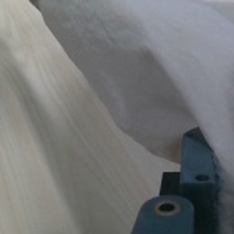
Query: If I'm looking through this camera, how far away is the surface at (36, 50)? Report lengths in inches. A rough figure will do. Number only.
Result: 16
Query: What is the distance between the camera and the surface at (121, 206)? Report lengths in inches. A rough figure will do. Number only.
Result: 9
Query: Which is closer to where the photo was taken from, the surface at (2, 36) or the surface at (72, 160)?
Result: surface at (72, 160)
